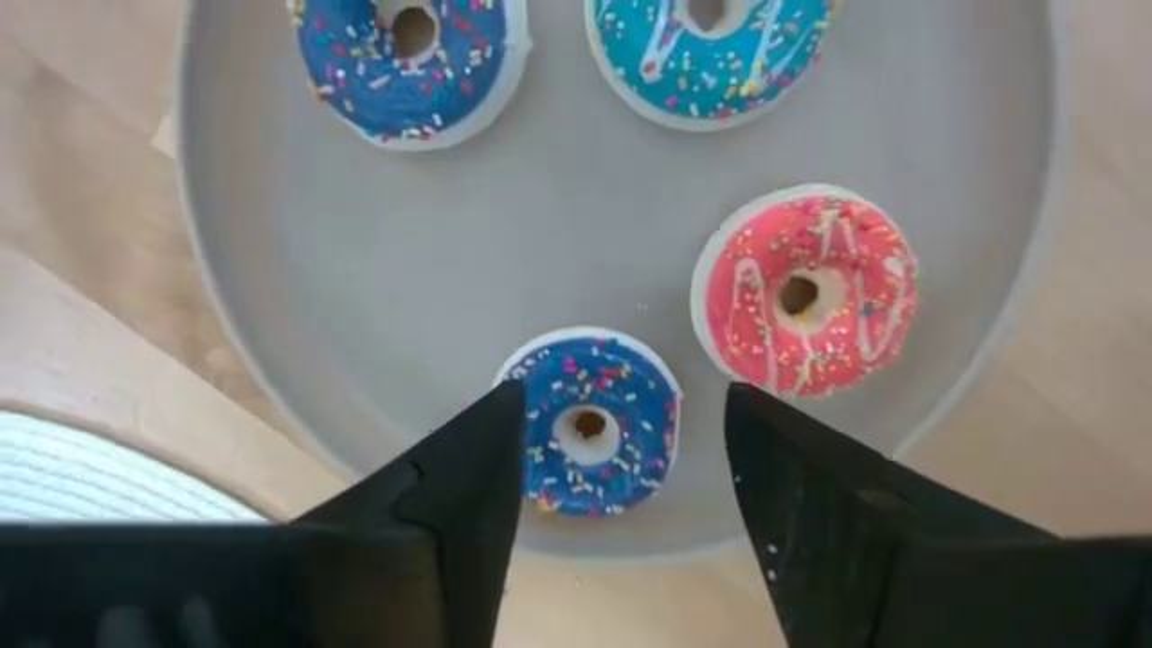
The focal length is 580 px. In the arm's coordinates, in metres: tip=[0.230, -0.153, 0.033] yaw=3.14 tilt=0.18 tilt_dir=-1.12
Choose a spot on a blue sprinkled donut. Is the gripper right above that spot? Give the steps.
Blue sprinkled donut: at (602, 387)
Where the gripper would land: (627, 377)
Error right in the image: about -0.006 m
Error up in the image: about -0.002 m
Image right, in the arm's axes = (cos(yaw), sin(yaw)) = (cos(3.14), sin(3.14)) = (-1.000, 0.002)
Image up, in the arm's axes = (-sin(yaw), cos(yaw)) = (-0.002, -1.000)
Move = error right * image right + error up * image up = -0.006 * (-1.000, 0.002) + (-0.002) * (-0.002, -1.000) = (0.006, 0.002) m
Target = tip + move = (0.230, -0.153) + (0.006, 0.002) = (0.236, -0.151) m
Length of the move = sqrt(0.006^2 + 0.002^2) = 0.006 m
Lined up (within 0.02 m)? 0.006 < 0.02, so yes
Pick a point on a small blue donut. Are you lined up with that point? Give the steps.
Small blue donut: at (697, 78)
Where the gripper would land: (627, 377)
Error right in the image: about 0.013 m
Error up in the image: about 0.066 m
Image right, in the arm's axes = (cos(yaw), sin(yaw)) = (cos(3.14), sin(3.14)) = (-1.000, 0.002)
Image up, in the arm's axes = (-sin(yaw), cos(yaw)) = (-0.002, -1.000)
Move = error right * image right + error up * image up = 0.013 * (-1.000, 0.002) + 0.066 * (-0.002, -1.000) = (-0.013, -0.066) m
Target = tip + move = (0.230, -0.153) + (-0.013, -0.066) = (0.217, -0.219) m
Length of the move = sqrt((-0.013)^2 + (-0.066)^2) = 0.067 m
Lined up (within 0.02 m)? 0.067 >= 0.02, so no
